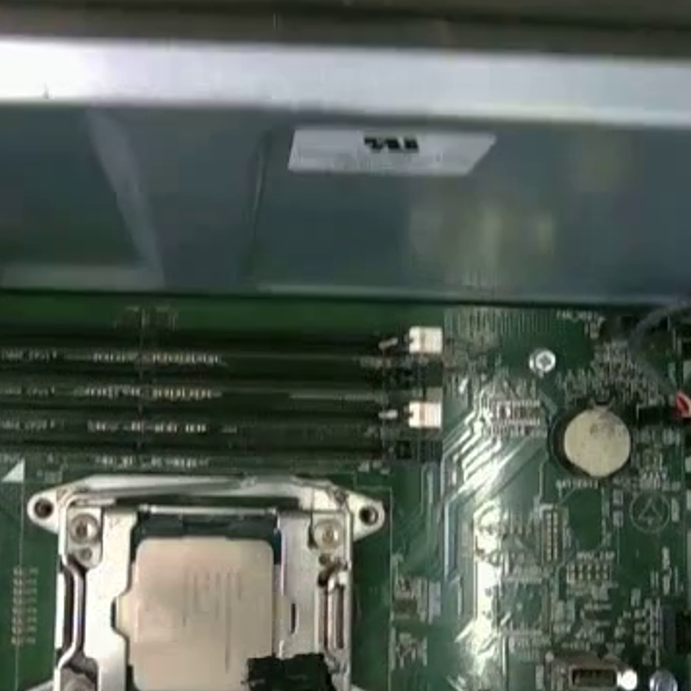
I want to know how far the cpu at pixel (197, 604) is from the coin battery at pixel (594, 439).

about 12.4 cm

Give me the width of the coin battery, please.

about 2.1 cm

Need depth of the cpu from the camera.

about 21.3 cm

